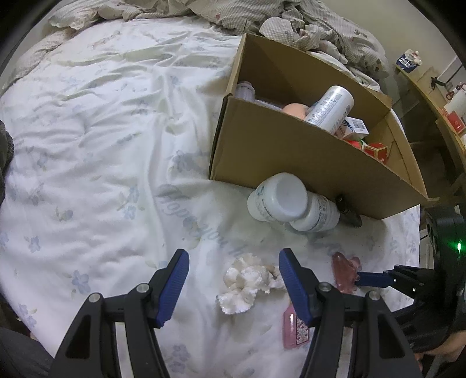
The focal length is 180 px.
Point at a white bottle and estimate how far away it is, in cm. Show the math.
Location: (280, 198)
Edges: (276, 174), (277, 220)
Span in the image = sqrt((277 - 276)^2 + (220 - 174)^2) = 46 px
True span: about 3.6 cm
Distance = focal length * true span / span in the image = 180 * 3.6 / 46 = 14.1 cm
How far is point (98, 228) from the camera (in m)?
0.126
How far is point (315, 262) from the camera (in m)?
0.164
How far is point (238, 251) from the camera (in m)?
0.150
